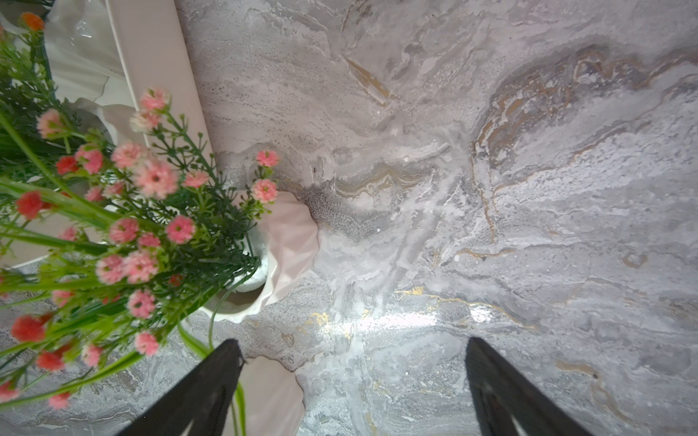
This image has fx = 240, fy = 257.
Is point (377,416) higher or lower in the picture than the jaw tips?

lower

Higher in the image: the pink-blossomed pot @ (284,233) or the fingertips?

the pink-blossomed pot @ (284,233)

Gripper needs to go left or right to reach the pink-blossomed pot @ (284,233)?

left

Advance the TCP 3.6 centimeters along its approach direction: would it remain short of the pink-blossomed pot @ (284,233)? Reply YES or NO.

YES

